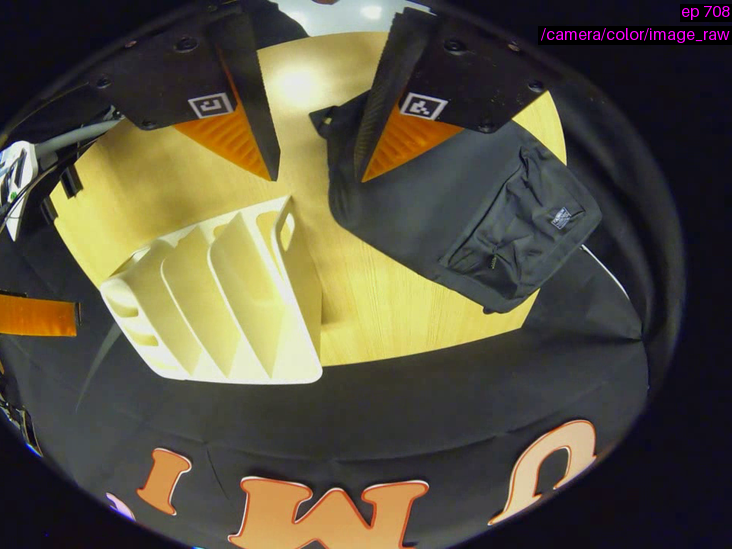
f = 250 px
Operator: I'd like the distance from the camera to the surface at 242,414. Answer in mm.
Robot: 438
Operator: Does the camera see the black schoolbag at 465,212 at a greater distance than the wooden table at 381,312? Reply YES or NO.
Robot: NO.
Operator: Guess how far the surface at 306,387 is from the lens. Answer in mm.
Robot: 538
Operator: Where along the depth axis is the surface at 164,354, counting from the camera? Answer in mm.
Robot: 306
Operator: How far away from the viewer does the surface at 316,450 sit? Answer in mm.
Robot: 371
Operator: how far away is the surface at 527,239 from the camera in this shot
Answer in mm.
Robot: 333
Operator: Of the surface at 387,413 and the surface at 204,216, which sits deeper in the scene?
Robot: surface at 387,413
